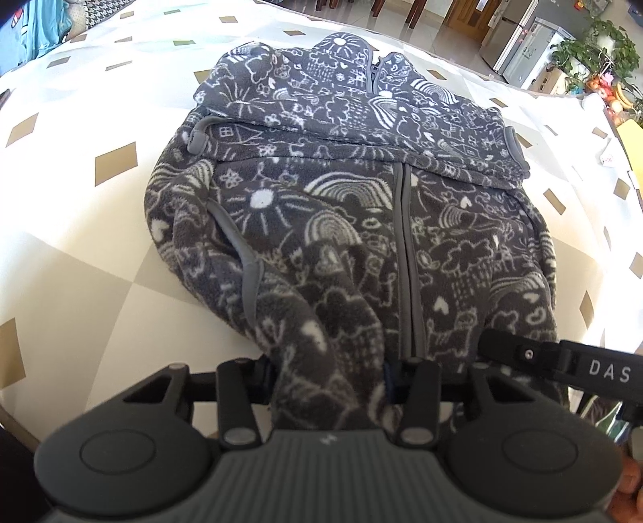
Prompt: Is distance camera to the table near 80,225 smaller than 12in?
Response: yep

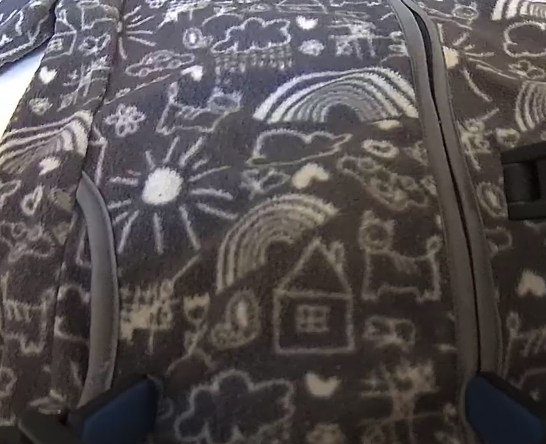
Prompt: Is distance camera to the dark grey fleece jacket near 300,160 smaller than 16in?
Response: yep

